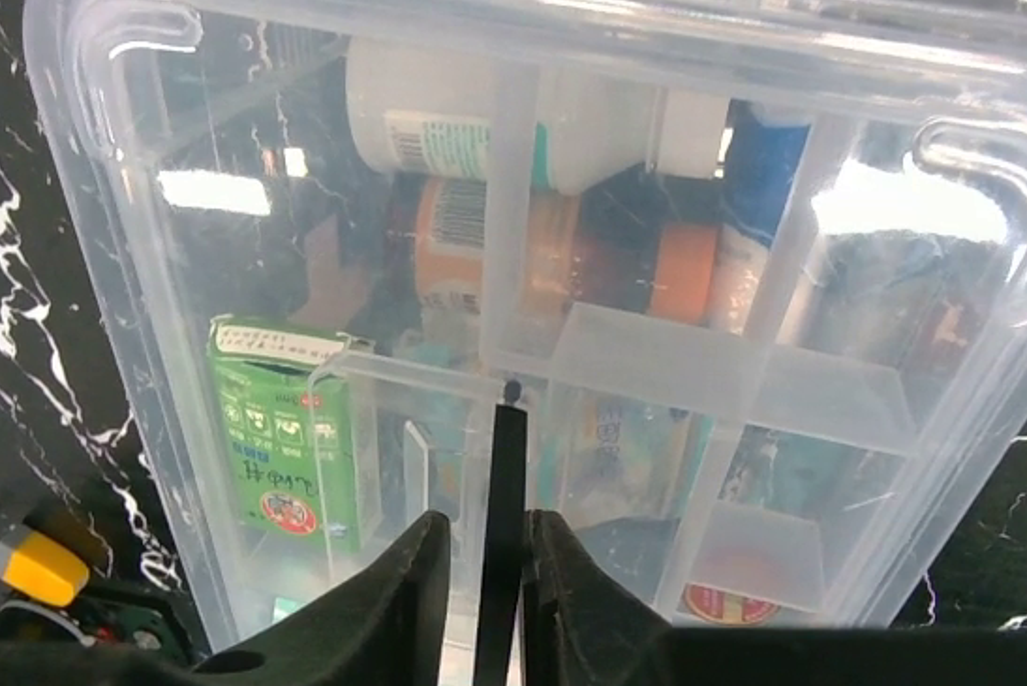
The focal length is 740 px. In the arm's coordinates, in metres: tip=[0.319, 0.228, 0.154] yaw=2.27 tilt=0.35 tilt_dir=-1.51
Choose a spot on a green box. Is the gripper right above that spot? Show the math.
Green box: at (261, 358)
Where the gripper would land: (595, 266)
Error right in the picture ≈ -0.054 m
Error up in the picture ≈ 0.020 m, after correcting for the viewing angle (in raw pixels, the point is below the landing spot)
Picture right, in the arm's axes = (cos(yaw), sin(yaw)) = (cos(2.27), sin(2.27)) = (-0.644, 0.765)
Picture up, in the arm's axes = (-sin(yaw), cos(yaw)) = (-0.765, -0.644)
Move = error right × picture right + error up × picture up = -0.054 × (-0.644, 0.765) + 0.020 × (-0.765, -0.644) = (0.019, -0.054) m
New position = tip + move = (0.319, 0.228) + (0.019, -0.054) = (0.338, 0.174) m
Length of the move = √(0.019² + (-0.054)²) = 0.057 m
Lined up (within 0.02 m)? 0.057 ≥ 0.02, so no
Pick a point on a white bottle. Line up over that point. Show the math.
White bottle: at (419, 104)
Where the gripper would land: (595, 266)
Error right in the picture ≈ -0.057 m
Error up in the picture ≈ 0.046 m
Picture right, in the arm's axes = (cos(yaw), sin(yaw)) = (cos(2.27), sin(2.27)) = (-0.644, 0.765)
Picture up, in the arm's axes = (-sin(yaw), cos(yaw)) = (-0.765, -0.644)
Move = error right × picture right + error up × picture up = -0.057 × (-0.644, 0.765) + 0.046 × (-0.765, -0.644) = (0.002, -0.073) m
New position = tip + move = (0.319, 0.228) + (0.002, -0.073) = (0.321, 0.155) m
Length of the move = √(0.002² + (-0.073)²) = 0.073 m
Lined up to begin with (within 0.02 m)? 0.073 ≥ 0.02, so no
